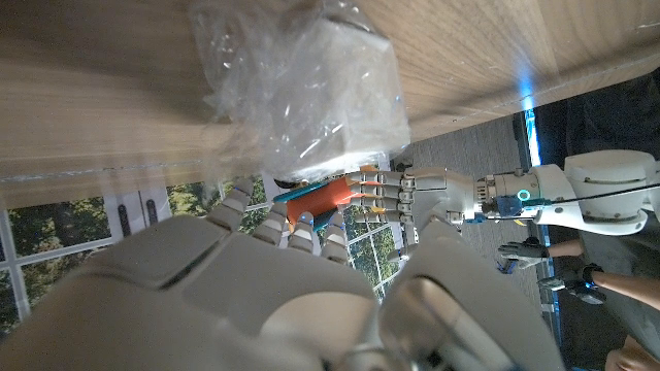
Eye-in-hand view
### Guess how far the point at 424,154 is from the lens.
75.6 inches

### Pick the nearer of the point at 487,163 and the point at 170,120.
the point at 170,120

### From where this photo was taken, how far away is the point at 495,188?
12.7 inches

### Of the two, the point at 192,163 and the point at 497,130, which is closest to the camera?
the point at 192,163

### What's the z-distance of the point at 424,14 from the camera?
4.7 inches

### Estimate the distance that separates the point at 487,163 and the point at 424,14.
72.7 inches

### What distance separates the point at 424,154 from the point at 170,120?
77.6 inches

